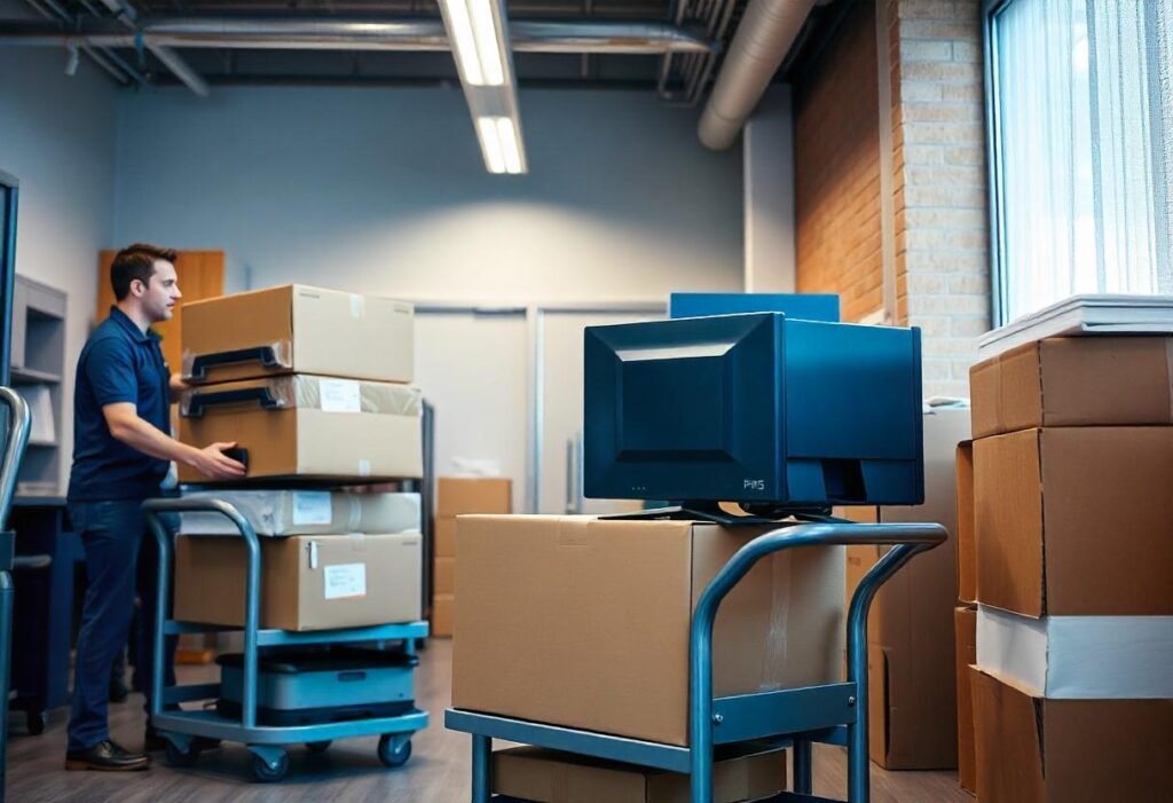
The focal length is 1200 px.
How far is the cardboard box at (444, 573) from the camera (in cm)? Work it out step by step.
Opposite edges: (445, 557), (443, 594)
True span ≈ 20.5 cm
Span in the image = sqrt((445 - 443)^2 + (594 - 557)^2) = 37 px
Depth = focal length * true span / span in the image = 1200 * 20.5 / 37 = 664.9 cm
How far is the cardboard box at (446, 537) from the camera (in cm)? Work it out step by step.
Opposite edges: (445, 517), (443, 557)
True span ≈ 22.3 cm
Span in the image = sqrt((445 - 443)^2 + (557 - 517)^2) = 40 px
Depth = focal length * true span / span in the image = 1200 * 22.3 / 40 = 669.0 cm
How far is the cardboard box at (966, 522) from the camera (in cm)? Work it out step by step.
Opposite edges: (964, 439), (966, 605)
True span ≈ 40.0 cm
Span in the image = sqrt((966 - 964)^2 + (605 - 439)^2) = 166 px
Depth = focal length * true span / span in the image = 1200 * 40.0 / 166 = 289.2 cm
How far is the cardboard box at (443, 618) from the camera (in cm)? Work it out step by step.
Opposite edges: (444, 594), (441, 638)
True span ≈ 24.0 cm
Span in the image = sqrt((444 - 441)^2 + (638 - 594)^2) = 44 px
Depth = focal length * true span / span in the image = 1200 * 24.0 / 44 = 654.5 cm
